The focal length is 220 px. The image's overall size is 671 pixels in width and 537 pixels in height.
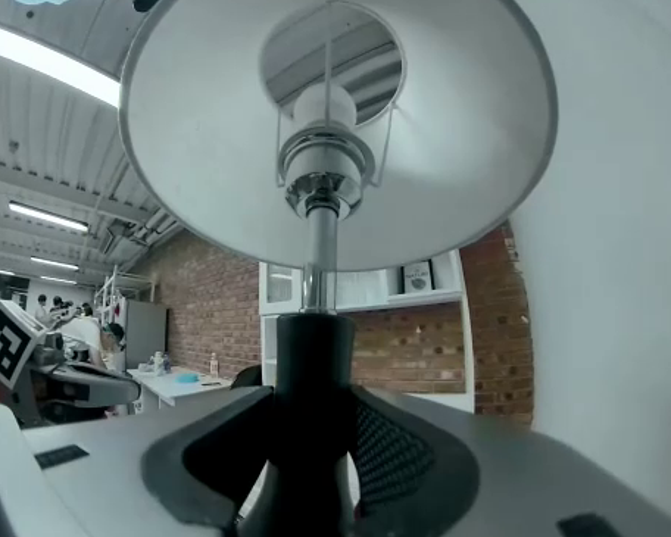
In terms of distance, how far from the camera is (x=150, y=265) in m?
3.031

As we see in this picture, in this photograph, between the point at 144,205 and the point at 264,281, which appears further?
the point at 144,205

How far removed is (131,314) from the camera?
6.267 feet

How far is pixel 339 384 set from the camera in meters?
0.092

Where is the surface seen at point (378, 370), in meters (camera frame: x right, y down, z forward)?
(0.237, 0.536, 1.107)

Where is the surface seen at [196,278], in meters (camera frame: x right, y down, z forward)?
(-1.517, 0.101, 2.156)

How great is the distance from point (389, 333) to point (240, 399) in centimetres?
113.5

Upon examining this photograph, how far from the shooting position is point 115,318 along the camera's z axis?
1.907m

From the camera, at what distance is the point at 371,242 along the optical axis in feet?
0.536

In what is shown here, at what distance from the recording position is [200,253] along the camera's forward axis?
2.209m

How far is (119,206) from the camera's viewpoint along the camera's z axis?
2.278m

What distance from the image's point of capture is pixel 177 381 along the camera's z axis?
1.392 metres

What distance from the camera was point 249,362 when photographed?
5.069ft

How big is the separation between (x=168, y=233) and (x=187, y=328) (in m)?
1.679

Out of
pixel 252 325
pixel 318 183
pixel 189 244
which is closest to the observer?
pixel 318 183

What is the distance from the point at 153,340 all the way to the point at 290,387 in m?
3.030

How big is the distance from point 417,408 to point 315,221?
0.318ft

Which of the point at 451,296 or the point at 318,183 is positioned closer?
the point at 318,183

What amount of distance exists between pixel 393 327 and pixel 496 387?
58.0 centimetres

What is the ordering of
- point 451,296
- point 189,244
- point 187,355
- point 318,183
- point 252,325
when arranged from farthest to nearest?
point 189,244, point 187,355, point 252,325, point 451,296, point 318,183

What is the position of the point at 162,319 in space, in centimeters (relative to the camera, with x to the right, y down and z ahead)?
(-214.5, 62.8, 225.0)

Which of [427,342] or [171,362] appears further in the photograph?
[171,362]

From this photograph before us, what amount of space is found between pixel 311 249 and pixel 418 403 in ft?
0.277
